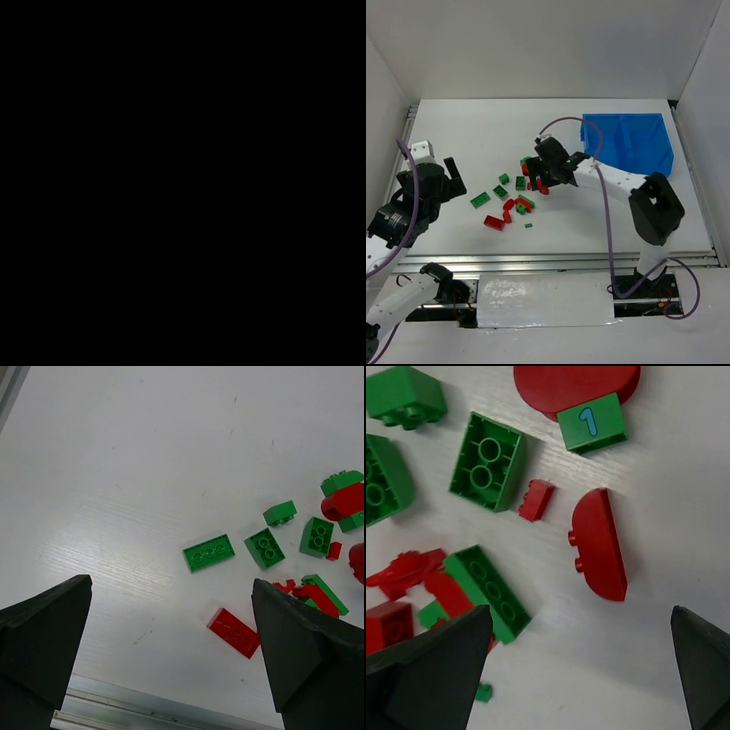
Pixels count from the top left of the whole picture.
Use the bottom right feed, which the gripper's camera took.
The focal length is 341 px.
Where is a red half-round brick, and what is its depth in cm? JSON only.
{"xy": [599, 545], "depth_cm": 18.3}
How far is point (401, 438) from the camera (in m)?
0.215
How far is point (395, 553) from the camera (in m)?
0.237
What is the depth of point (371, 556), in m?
0.240
